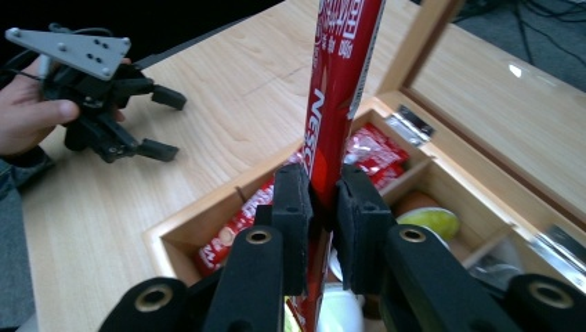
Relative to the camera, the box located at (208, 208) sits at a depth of 0.233 meters.
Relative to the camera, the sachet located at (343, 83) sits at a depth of 0.072 meters.
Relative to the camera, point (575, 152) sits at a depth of 0.302 meters.
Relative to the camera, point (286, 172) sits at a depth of 0.102 meters.
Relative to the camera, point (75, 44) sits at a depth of 0.264 meters.
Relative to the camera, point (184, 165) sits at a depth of 0.349 meters.
